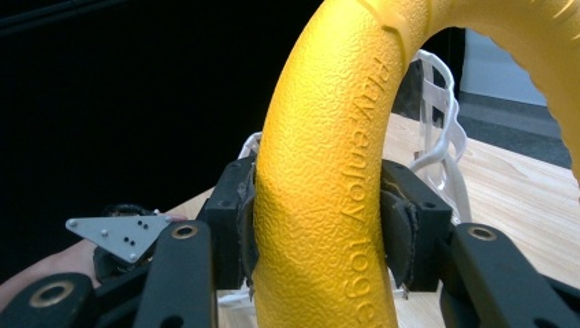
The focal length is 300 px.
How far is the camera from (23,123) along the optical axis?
3.049 feet

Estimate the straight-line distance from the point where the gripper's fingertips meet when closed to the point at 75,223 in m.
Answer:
0.279

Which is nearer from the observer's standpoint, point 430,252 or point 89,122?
point 430,252

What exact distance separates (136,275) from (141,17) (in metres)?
1.132

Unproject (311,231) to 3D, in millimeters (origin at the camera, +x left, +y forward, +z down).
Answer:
(-6, 76, 18)

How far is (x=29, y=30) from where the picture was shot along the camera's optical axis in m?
0.849

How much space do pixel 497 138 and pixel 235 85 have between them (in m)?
1.346

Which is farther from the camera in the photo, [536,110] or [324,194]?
[536,110]

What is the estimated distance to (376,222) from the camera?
8.1 cm

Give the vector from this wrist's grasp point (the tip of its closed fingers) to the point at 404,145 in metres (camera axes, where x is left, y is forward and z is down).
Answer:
(-0.207, 0.448, -0.041)

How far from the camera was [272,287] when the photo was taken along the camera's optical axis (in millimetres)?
80

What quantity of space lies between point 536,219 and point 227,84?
1.090 m

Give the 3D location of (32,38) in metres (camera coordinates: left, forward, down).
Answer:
(0.749, 0.860, -0.363)

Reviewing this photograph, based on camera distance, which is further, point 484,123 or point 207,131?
point 484,123

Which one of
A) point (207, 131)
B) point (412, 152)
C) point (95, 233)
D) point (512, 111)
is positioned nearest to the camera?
point (95, 233)

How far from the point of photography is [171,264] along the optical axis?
5.9 cm

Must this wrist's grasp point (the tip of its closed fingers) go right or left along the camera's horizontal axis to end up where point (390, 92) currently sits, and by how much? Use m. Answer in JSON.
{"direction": "right", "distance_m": 0.020}

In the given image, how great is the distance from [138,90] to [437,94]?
1.018 meters

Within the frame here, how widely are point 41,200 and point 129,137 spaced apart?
36.0 centimetres

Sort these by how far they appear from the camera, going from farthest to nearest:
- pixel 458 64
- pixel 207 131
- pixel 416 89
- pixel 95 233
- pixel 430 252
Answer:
pixel 458 64, pixel 207 131, pixel 416 89, pixel 95 233, pixel 430 252

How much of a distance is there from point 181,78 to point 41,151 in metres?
0.518

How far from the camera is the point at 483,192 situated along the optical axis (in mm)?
424

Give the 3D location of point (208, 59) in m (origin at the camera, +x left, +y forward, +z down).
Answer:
(0.310, 1.139, -0.400)

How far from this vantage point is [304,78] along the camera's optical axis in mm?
81

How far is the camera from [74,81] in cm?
95.2

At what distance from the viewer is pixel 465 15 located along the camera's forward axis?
9.7 cm

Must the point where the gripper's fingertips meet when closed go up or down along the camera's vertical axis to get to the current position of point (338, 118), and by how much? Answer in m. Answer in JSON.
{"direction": "up", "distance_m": 0.018}
